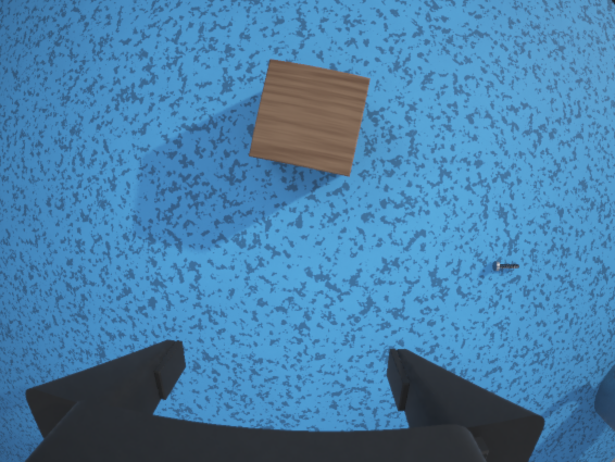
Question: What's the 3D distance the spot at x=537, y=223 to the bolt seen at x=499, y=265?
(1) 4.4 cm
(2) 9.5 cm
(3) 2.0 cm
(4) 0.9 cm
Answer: (1) 4.4 cm

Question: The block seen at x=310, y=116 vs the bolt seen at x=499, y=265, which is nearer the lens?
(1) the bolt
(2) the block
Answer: (2) the block

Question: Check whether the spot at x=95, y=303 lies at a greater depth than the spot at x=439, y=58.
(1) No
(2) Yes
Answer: (2) Yes

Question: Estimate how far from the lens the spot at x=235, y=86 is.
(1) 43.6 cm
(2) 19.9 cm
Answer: (2) 19.9 cm

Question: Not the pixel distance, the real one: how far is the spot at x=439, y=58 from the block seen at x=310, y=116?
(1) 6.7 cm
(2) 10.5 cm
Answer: (2) 10.5 cm

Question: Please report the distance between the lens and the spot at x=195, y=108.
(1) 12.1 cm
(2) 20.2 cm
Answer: (2) 20.2 cm

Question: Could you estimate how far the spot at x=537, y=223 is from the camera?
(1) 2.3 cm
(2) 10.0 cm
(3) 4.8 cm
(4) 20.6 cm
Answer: (4) 20.6 cm

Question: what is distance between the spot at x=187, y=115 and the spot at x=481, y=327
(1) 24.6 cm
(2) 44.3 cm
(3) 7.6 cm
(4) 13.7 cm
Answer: (1) 24.6 cm

